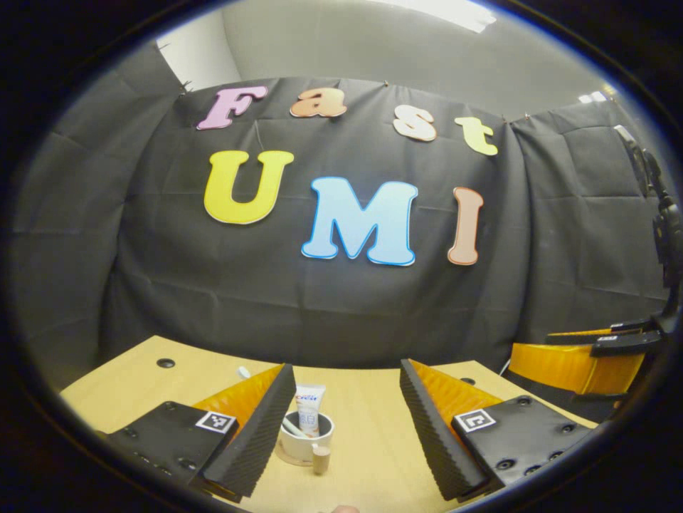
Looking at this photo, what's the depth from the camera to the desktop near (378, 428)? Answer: Approximately 367 mm.
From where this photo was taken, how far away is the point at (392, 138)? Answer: Roughly 816 mm.
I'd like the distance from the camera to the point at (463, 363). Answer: About 740 mm.
